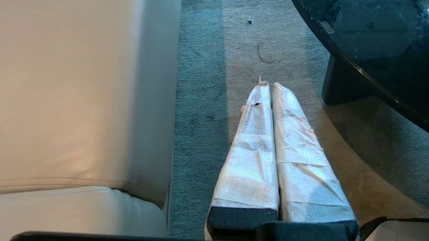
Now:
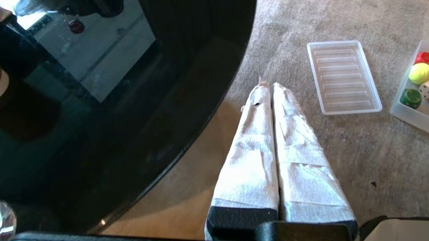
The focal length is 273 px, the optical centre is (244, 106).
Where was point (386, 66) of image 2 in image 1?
out of view
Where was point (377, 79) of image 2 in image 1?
out of view
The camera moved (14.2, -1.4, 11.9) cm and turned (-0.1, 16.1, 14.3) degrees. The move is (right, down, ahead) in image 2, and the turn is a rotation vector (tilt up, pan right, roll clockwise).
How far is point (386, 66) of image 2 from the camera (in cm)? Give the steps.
In image 1: out of view, so can't triangulate
Estimated depth ≈ 91.9 cm
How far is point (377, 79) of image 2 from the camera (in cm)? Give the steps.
In image 1: out of view, so can't triangulate
Estimated depth ≈ 89.5 cm
